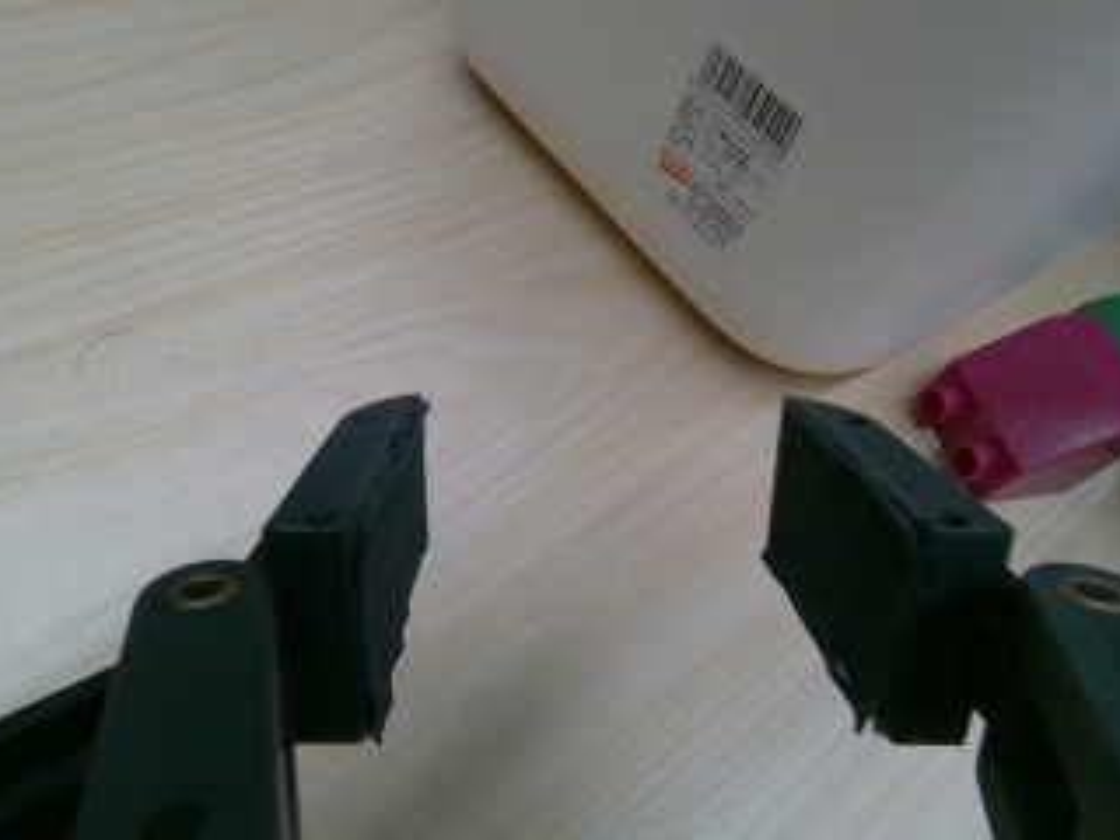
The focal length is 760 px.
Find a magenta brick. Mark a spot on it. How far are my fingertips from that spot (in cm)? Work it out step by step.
Where the fingertips would meet: pixel (607, 463), depth ≈ 11.2 cm
Magenta brick: pixel (1041, 407), depth ≈ 16.6 cm
Ahead = object depth - fingertip depth = 16.6 - 11.2 = 5.4 cm
Right of the fingertips ≈ 10.1 cm
Down from the fingertips ≈ -0.9 cm
Total distance = sqrt(ahead^2 + right^2 + down^2) = sqrt(5.4^2 + 10.1^2 + (-0.9)^2) = 11.5 cm
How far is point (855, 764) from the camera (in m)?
0.137
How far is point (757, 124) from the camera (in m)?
0.141
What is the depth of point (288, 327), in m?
0.166
